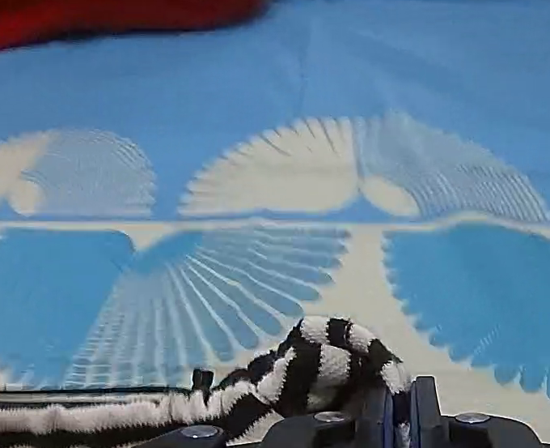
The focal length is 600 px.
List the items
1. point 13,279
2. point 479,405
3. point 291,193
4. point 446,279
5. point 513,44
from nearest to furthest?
point 479,405, point 446,279, point 13,279, point 291,193, point 513,44

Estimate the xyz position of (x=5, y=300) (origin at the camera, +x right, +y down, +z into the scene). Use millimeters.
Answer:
(-189, 49, 390)

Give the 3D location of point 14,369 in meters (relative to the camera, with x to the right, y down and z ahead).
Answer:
(-0.161, 0.083, 0.336)

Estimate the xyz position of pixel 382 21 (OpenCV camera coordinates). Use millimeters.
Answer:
(137, -274, 779)

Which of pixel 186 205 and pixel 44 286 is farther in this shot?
pixel 186 205

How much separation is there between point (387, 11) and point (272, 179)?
46.4 centimetres

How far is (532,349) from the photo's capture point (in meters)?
0.304

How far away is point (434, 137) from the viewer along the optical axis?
20.12 inches

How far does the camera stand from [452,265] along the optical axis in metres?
0.372

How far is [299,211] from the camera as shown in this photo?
439 mm

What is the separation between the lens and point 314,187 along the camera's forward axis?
462 mm

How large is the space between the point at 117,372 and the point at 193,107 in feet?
1.119

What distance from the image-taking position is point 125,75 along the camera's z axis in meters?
0.702

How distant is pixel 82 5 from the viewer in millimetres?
813

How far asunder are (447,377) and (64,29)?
0.776 m

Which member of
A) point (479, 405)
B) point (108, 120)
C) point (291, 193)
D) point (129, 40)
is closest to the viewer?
point (479, 405)

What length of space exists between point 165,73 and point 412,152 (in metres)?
0.342

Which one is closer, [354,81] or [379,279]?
[379,279]

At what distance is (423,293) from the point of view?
1.161 ft

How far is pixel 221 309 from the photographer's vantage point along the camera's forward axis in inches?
14.30

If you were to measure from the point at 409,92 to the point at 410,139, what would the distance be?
101mm

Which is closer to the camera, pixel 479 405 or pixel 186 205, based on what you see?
pixel 479 405

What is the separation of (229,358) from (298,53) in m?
0.469
